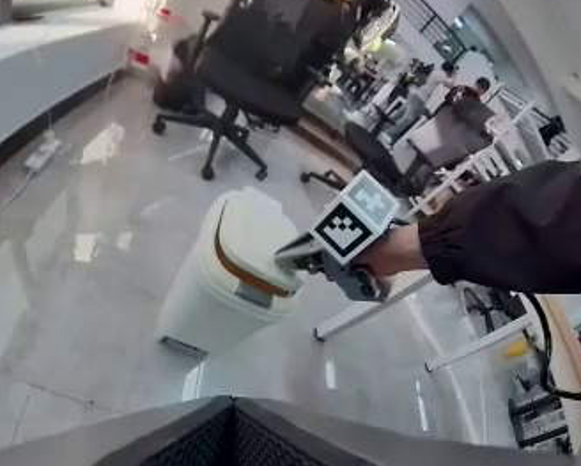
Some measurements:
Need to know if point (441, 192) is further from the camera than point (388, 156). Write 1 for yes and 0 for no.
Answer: 1
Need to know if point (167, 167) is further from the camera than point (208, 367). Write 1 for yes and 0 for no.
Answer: 1
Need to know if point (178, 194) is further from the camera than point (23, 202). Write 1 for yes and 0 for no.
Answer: 1
